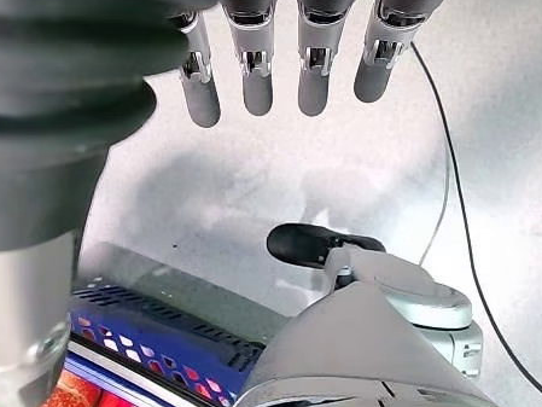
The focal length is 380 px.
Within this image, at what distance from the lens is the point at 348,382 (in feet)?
0.481

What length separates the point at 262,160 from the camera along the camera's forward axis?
0.664 metres

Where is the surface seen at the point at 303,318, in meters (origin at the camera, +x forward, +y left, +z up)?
(0.232, -0.020, -0.069)

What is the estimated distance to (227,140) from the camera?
0.679 metres

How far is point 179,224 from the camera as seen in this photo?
0.689m

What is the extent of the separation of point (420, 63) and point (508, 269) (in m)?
0.350

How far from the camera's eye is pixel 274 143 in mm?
661

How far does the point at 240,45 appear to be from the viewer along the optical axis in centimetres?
16.2

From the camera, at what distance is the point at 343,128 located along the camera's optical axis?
2.099 ft

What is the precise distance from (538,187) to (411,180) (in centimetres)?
18.0

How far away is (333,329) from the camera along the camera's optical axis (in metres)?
0.203

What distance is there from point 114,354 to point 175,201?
0.360 meters

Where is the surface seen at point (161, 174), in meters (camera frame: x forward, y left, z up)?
(0.701, 0.201, 0.053)

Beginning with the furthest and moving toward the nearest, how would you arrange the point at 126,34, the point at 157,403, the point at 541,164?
the point at 541,164 > the point at 157,403 > the point at 126,34

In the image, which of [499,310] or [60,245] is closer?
[60,245]

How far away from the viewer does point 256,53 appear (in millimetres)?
168

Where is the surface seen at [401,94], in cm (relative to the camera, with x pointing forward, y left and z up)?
(62.3, -21.5, 17.9)

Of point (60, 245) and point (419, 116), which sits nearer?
point (60, 245)

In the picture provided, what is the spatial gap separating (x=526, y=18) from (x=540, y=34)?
0.032 metres

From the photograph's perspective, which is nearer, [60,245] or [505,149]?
[60,245]

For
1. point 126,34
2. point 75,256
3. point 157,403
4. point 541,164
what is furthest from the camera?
point 541,164

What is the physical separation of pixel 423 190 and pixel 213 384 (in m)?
0.435

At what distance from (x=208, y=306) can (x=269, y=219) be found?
7.27 inches
